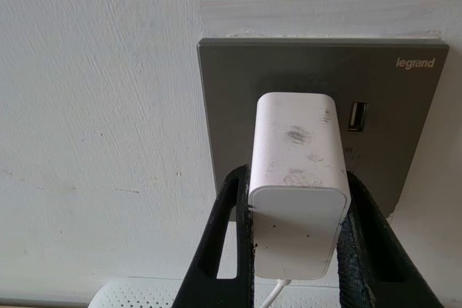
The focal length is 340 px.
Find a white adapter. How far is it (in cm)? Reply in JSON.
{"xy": [300, 188], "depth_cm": 9.9}
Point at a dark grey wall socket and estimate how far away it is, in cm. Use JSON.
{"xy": [376, 73], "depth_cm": 12.2}
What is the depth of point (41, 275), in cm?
24.9
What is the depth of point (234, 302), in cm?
7.7
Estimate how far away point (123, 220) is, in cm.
20.2
